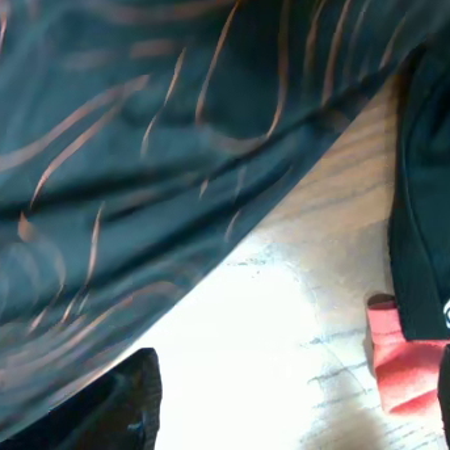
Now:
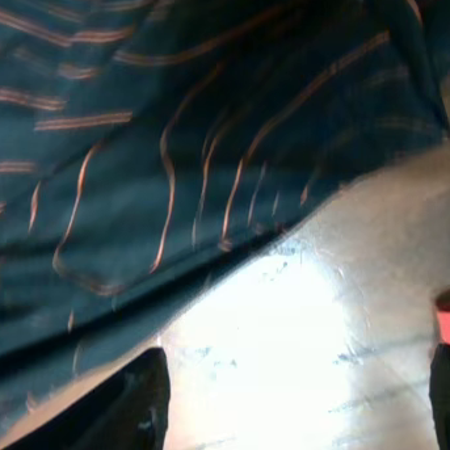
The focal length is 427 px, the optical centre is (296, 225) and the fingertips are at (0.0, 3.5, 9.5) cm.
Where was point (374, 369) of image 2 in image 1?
[322, 354]
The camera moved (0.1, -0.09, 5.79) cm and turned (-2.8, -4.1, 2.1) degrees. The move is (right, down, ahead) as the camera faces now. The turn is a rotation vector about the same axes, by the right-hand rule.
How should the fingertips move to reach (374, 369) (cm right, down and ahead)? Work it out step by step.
Same point in image 1: (322, 354)
Lens distortion: small
With the camera's turn undone = (322, 354) rotated by (2.8, 4.1, -2.1) degrees = (357, 331)
Shift in y = 331 − 369 = -38 px
Pixels from centre = 331 − 225 = 106 px
Depth = (focal length × move down − pixels from centre × move ahead) / shift = (427 × (-0.09) − 106 × 5.79) / (-38) = (-38.43 − 613.74) / (-38) = -652.17 / (-38) = 17.2 cm
Right of the camera = (x − centre x) × depth / focal length = (374 − 296) × 17.2 / 427 = 3.1 cm
Down from the camera = (y − centre y) × depth / focal length = (369 − 225) × 17.2 / 427 = 5.8 cm
From the fingertips = (right, down, depth) − fingertips = (3.1, 5.8, 17.2) − (0.0, 3.5, 9.5) = (3.1, 2.3, 7.7) cm
Between the fingers? no
